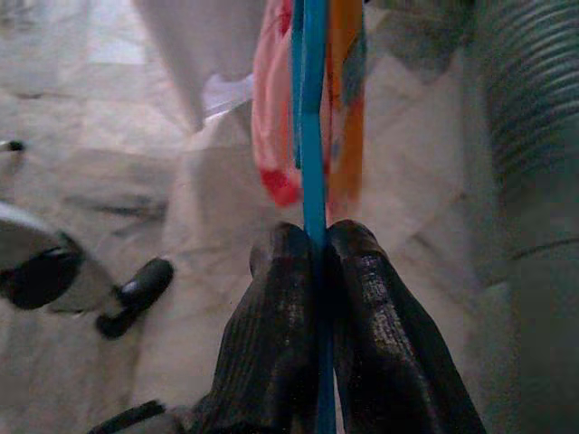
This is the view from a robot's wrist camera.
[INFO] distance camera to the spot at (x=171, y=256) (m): 0.776
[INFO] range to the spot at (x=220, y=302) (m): 0.737
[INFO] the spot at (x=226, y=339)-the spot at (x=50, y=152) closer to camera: spot at (x=226, y=339)
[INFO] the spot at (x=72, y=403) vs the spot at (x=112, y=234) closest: spot at (x=72, y=403)
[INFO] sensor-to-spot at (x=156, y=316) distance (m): 0.730
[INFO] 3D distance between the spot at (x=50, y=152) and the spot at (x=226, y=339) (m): 1.018
